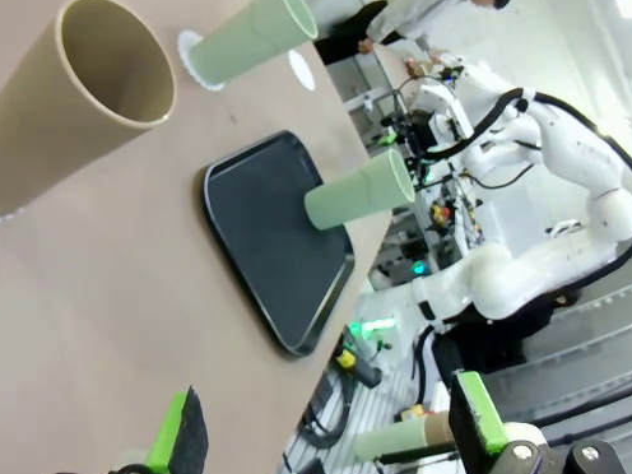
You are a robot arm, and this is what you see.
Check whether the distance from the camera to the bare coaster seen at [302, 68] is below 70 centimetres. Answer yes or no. no
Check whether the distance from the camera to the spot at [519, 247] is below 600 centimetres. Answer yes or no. yes
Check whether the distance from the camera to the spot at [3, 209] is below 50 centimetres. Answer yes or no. yes
